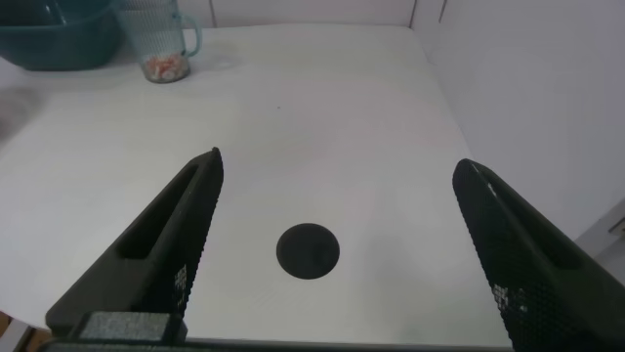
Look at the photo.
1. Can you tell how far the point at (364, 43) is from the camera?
60.0 cm
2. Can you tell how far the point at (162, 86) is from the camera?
48.5 cm
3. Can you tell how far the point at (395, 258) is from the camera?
29.4 cm
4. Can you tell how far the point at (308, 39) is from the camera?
60.6 cm
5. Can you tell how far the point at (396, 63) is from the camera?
54.8 cm
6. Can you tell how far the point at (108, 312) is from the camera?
6.4 cm
